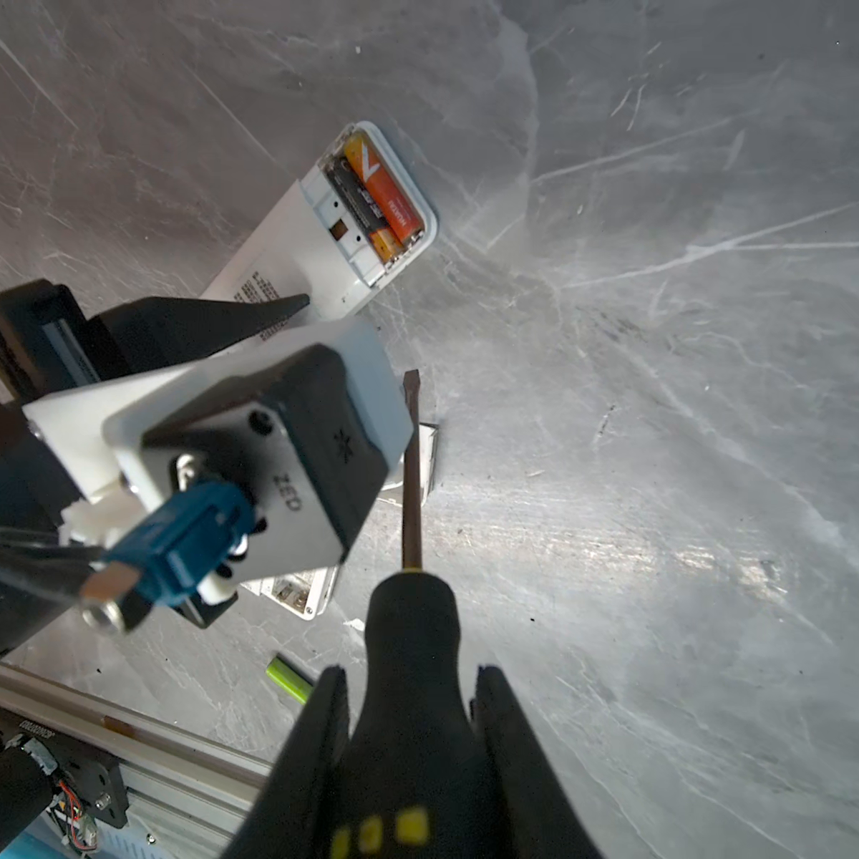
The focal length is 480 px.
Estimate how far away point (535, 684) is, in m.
0.238
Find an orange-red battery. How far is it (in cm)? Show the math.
Position in the image: (401, 216)
Endpoints: (350, 136), (414, 236)
Span in the image = √((414 − 350)² + (236 − 136)²) = 119 px
True span ≈ 4.7 cm
Depth = focal length × true span ÷ span in the image = 480 × 4.7 ÷ 119 = 19.0 cm
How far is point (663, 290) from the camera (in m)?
0.176
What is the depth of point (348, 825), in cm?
6.2
